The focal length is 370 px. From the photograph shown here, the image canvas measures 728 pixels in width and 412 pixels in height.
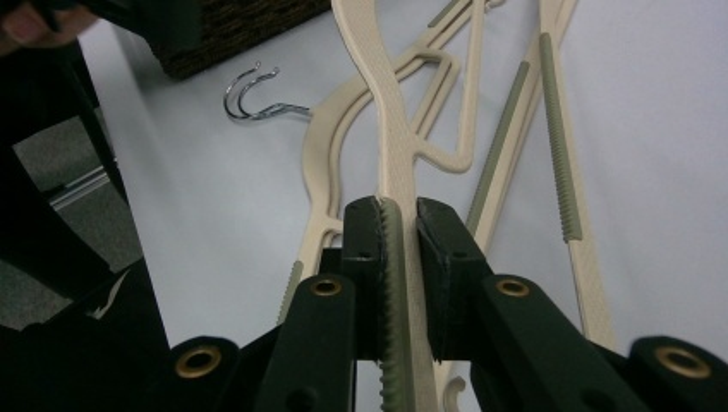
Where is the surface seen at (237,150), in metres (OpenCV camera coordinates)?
(-0.085, -0.039, 0.255)

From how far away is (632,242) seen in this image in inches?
6.86

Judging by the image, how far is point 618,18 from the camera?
0.258m

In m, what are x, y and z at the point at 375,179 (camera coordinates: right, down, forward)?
(0.008, -0.016, 0.221)

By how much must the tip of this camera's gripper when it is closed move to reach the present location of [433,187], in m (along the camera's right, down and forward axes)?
(0.031, -0.019, 0.098)

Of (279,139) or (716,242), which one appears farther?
(279,139)

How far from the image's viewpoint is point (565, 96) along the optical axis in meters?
0.229

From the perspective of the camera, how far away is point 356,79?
0.878 ft

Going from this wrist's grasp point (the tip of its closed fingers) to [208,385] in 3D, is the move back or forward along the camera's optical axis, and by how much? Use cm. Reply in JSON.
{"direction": "back", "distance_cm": 5.8}

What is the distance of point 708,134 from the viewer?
7.77 inches

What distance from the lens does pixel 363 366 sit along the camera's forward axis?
0.167 m

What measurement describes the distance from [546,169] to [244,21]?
25.2 centimetres

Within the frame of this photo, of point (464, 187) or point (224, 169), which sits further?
point (224, 169)

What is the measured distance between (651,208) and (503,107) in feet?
0.321

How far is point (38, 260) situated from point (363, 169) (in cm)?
41.4

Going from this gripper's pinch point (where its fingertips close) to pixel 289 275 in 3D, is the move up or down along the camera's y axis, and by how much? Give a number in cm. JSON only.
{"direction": "down", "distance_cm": 2.8}

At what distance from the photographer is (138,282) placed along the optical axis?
33.1 cm

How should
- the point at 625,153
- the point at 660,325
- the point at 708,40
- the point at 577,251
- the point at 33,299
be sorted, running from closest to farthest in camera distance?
the point at 660,325, the point at 577,251, the point at 625,153, the point at 708,40, the point at 33,299

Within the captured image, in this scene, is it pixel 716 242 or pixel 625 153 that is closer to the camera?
pixel 716 242

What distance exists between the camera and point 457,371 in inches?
6.18

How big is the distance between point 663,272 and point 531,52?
16.2 centimetres

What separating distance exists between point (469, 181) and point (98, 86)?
1.096 ft

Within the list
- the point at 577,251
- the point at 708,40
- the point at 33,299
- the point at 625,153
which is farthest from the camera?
the point at 33,299

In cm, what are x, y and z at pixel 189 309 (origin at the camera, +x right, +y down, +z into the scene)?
(-9.1, 5.5, 19.7)

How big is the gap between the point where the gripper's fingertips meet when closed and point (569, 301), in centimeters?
10.5

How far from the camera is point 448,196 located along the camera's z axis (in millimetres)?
205

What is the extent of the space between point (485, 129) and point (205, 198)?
18.0cm
